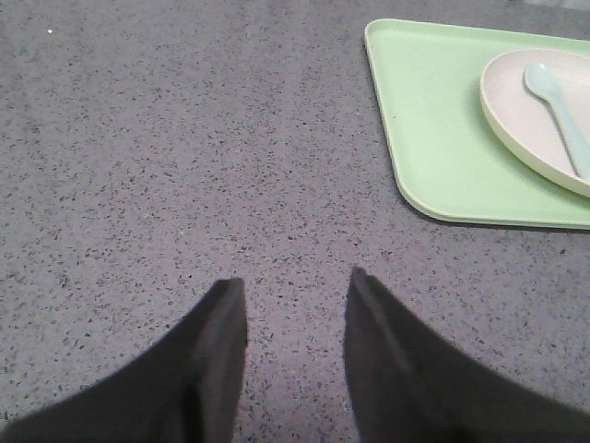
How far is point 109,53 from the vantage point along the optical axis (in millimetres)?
404

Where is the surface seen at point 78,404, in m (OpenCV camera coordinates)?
(-0.031, 0.029, 0.065)

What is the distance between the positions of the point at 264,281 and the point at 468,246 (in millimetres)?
146

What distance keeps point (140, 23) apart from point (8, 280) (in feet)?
0.93

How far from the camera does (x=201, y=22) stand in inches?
17.99

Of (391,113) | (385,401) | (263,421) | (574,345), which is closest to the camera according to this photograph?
(385,401)

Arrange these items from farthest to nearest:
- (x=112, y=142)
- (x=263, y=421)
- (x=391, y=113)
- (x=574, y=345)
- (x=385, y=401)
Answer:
(x=391, y=113), (x=112, y=142), (x=574, y=345), (x=263, y=421), (x=385, y=401)

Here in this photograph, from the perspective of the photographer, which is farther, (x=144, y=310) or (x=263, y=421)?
(x=144, y=310)

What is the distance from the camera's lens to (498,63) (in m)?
0.43

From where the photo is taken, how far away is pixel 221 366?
90 millimetres

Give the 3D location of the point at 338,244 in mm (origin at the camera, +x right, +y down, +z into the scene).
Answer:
(29, 29, 302)

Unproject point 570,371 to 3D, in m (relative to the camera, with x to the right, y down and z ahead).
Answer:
(0.160, 0.099, 0.266)

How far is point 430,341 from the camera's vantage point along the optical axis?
83 millimetres

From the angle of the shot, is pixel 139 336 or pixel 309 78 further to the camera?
pixel 309 78

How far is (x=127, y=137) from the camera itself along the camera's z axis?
340 millimetres

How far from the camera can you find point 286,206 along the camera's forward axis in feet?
1.04

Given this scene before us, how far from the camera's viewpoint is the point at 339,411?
0.23 m

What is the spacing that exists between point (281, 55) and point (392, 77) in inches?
4.26

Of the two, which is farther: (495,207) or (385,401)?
(495,207)

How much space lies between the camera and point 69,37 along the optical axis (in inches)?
16.18

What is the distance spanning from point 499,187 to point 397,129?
0.09m

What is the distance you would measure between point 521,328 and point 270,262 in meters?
0.16

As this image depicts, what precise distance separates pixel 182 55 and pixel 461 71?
27.2 cm
